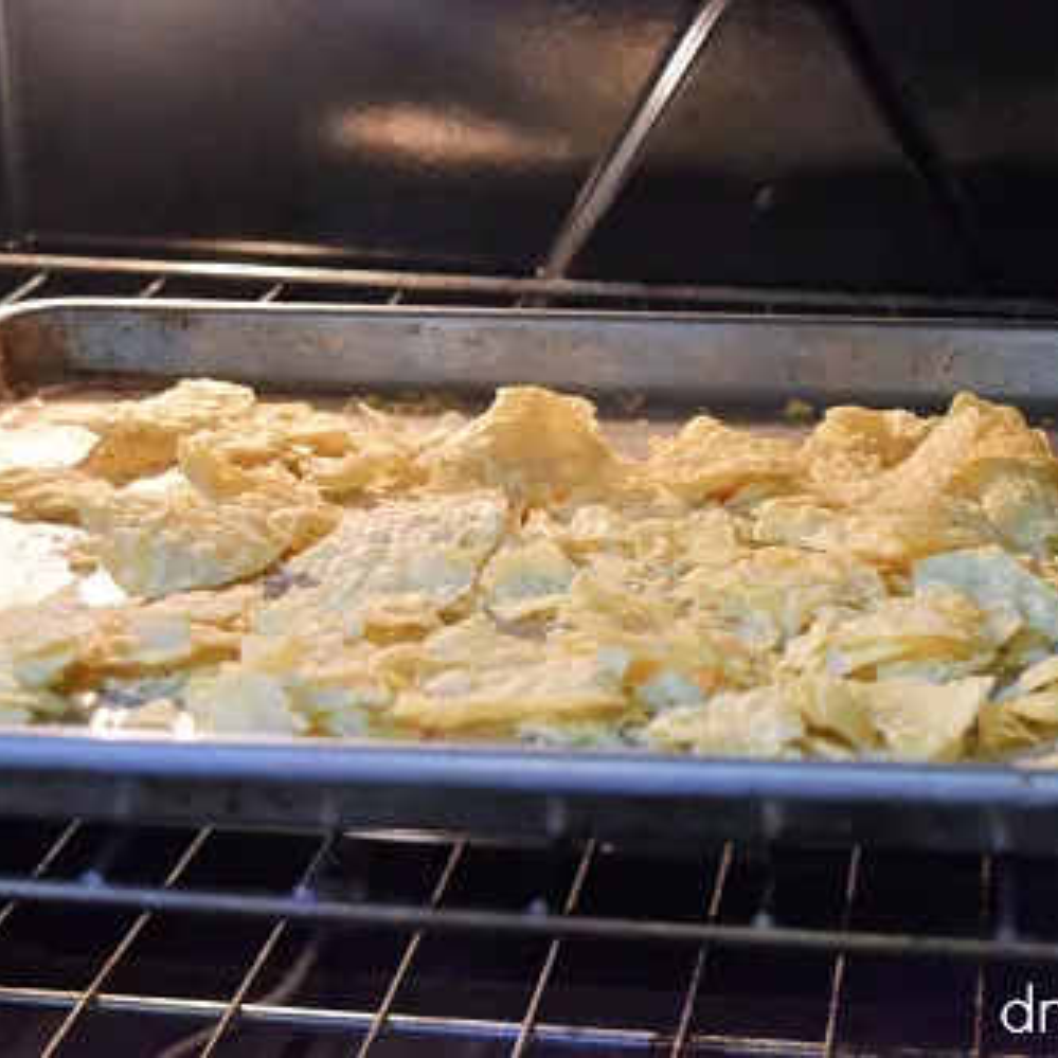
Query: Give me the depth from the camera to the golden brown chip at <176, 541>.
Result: 0.820 meters.
